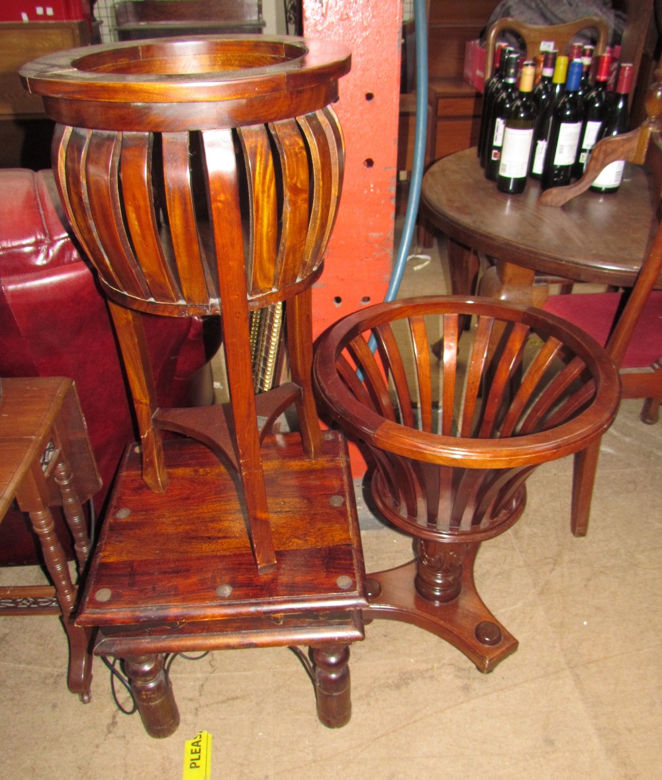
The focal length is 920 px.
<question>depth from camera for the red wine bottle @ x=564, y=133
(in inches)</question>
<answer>Close to 76in.</answer>
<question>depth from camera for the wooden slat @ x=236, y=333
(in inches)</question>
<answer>Close to 51in.</answer>
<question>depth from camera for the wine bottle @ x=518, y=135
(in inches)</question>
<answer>Close to 75in.</answer>
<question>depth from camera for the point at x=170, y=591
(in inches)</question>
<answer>Close to 59in.</answer>
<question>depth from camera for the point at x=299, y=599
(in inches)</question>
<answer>Close to 58in.</answer>
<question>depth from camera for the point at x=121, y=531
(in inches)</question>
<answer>Close to 62in.</answer>
